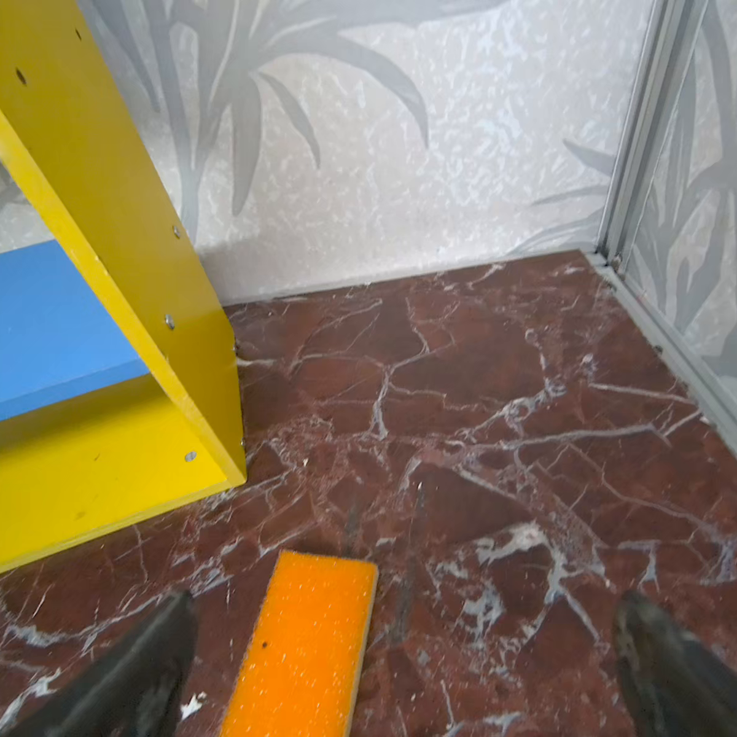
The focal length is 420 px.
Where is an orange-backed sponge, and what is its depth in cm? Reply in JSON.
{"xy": [294, 694], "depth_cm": 23.9}
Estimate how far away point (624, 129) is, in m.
0.47
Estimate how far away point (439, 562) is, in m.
0.29
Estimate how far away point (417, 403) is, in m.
0.39
